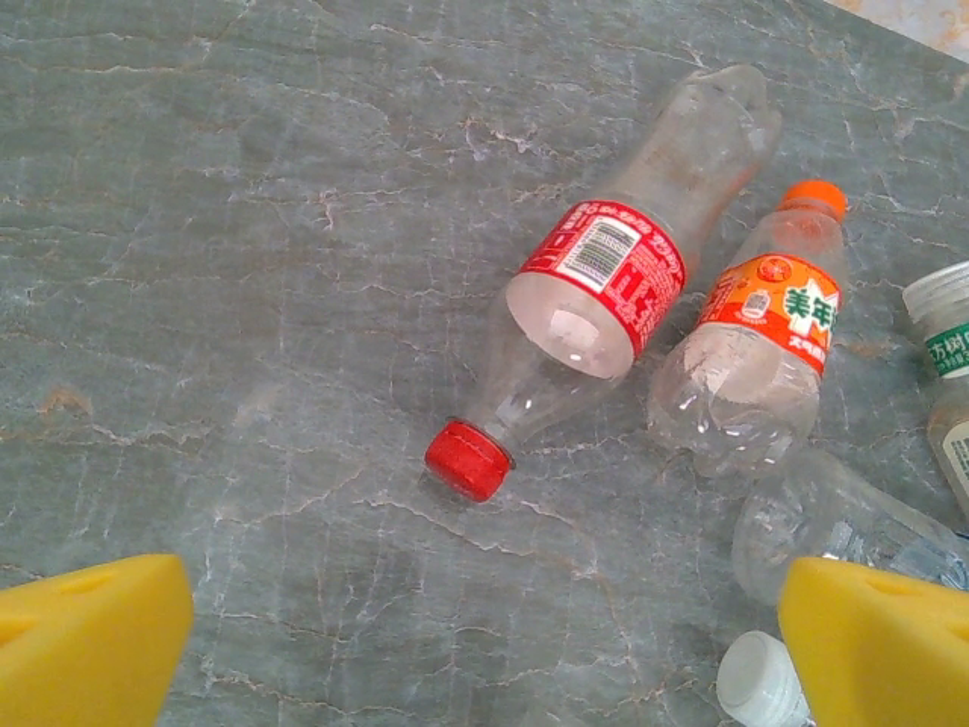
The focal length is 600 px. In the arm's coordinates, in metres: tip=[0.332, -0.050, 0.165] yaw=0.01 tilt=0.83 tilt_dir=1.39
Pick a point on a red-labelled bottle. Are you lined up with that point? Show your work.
Red-labelled bottle: at (598, 280)
Spot straight below the gripper: (411, 588)
Gap right in the image ≈ 0.062 m
Gap up in the image ≈ 0.109 m
Image right, in the arm's axes = (cos(yaw), sin(yaw)) = (cos(0.01), sin(0.01)) = (1.000, 0.010)
Image up, in the arm's axes = (-sin(yaw), cos(yaw)) = (-0.010, 1.000)
Move = gap right × image right + gap up × image up = 0.062 × (1.000, 0.010) + 0.109 × (-0.010, 1.000) = (0.061, 0.110) m
Goal = tip + move = (0.332, -0.050) + (0.061, 0.110) = (0.393, 0.060) m
Length of the move = √(0.061² + 0.110²) = 0.126 m
Lined up (within 0.02 m)? 0.126 ≥ 0.02, so no
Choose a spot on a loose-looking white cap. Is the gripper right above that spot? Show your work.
Loose-looking white cap: at (757, 683)
Spot straight below the gripper: (411, 588)
Gap right in the image ≈ 0.118 m
Gap up in the image ≈ -0.031 m
Image right, in the arm's axes = (cos(yaw), sin(yaw)) = (cos(0.01), sin(0.01)) = (1.000, 0.010)
Image up, in the arm's axes = (-sin(yaw), cos(yaw)) = (-0.010, 1.000)
Move = gap right × image right + gap up × image up = 0.118 × (1.000, 0.010) + (-0.031) × (-0.010, 1.000) = (0.118, -0.030) m
Goal = tip + move = (0.332, -0.050) + (0.118, -0.030) = (0.450, -0.080) m
Length of the move = √(0.118² + (-0.030)²) = 0.122 m
Lined up (within 0.02 m)? 0.122 ≥ 0.02, so no
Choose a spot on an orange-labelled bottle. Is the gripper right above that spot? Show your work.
Orange-labelled bottle: at (757, 341)
Spot straight below the gripper: (411, 588)
Gap right in the image ≈ 0.128 m
Gap up in the image ≈ 0.091 m
Image right, in the arm's axes = (cos(yaw), sin(yaw)) = (cos(0.01), sin(0.01)) = (1.000, 0.010)
Image up, in the arm's axes = (-sin(yaw), cos(yaw)) = (-0.010, 1.000)
Move = gap right × image right + gap up × image up = 0.128 × (1.000, 0.010) + 0.091 × (-0.010, 1.000) = (0.127, 0.092) m
Goal = tip + move = (0.332, -0.050) + (0.127, 0.092) = (0.459, 0.042) m
Length of the move = √(0.127² + 0.092²) = 0.157 m
Lined up (within 0.02 m)? 0.157 ≥ 0.02, so no
